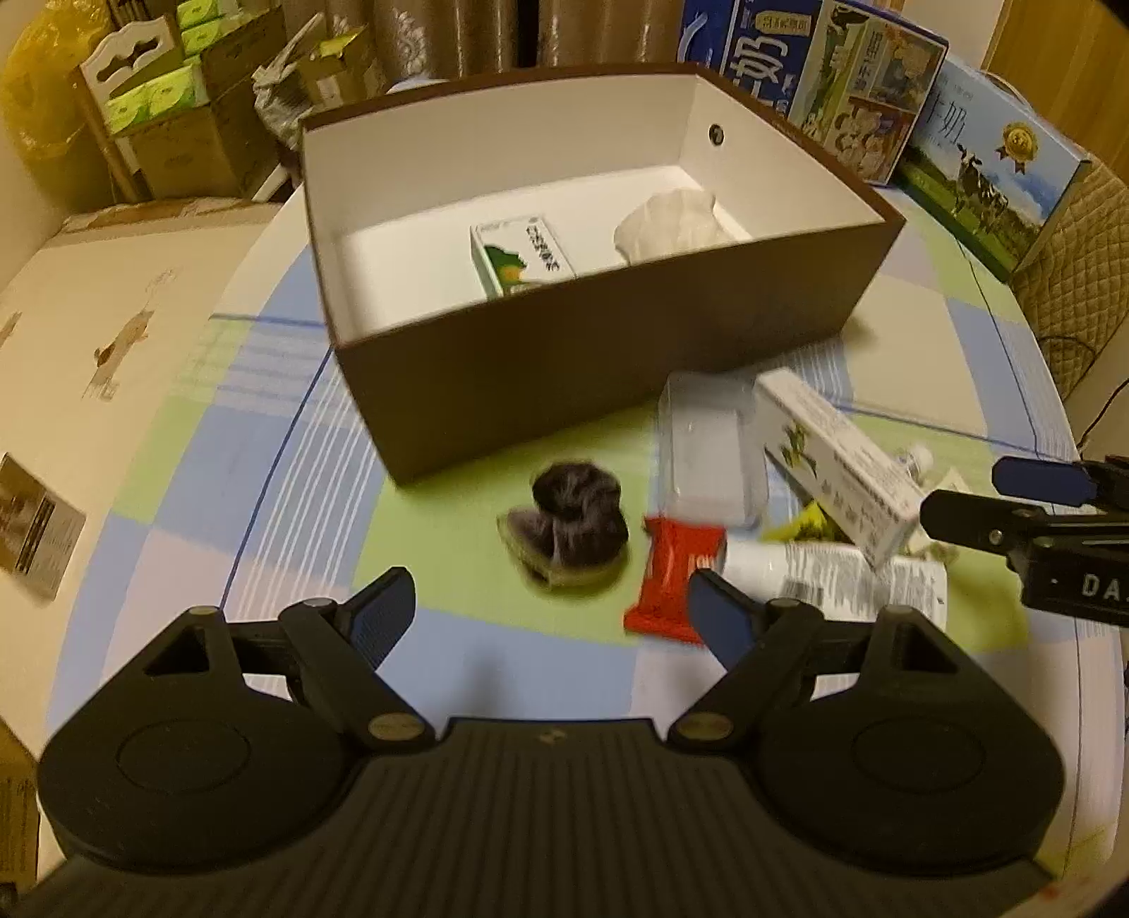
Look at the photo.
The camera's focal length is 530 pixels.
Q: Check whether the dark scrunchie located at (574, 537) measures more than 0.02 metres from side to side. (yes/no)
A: Yes.
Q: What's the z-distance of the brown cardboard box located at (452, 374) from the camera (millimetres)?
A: 219 millimetres.
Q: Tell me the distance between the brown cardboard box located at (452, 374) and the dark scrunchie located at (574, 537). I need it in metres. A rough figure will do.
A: 0.09 metres.
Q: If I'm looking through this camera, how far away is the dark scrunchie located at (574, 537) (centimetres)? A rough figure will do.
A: 23 centimetres.
